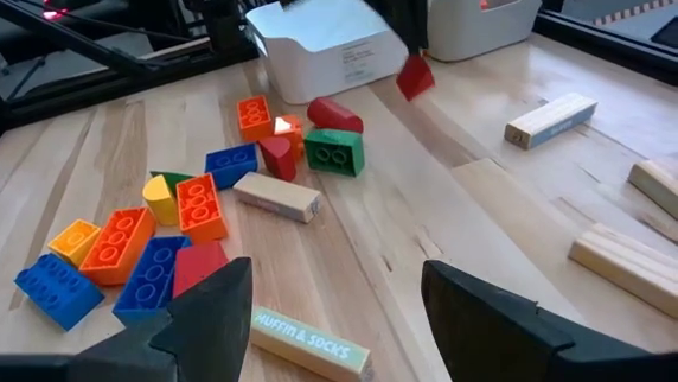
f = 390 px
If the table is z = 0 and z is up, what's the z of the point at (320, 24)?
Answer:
4.3cm
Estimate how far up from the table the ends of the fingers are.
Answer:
11.8cm
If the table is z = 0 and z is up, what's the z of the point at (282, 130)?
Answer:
3.1cm
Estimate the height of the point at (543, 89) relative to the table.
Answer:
0.0cm
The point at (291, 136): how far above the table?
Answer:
2.6cm
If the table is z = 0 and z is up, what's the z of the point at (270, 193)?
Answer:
1.5cm
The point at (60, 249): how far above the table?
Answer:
2.1cm
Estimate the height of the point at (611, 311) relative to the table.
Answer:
0.0cm
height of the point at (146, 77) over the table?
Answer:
1.7cm
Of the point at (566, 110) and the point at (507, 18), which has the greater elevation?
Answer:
The point at (507, 18)
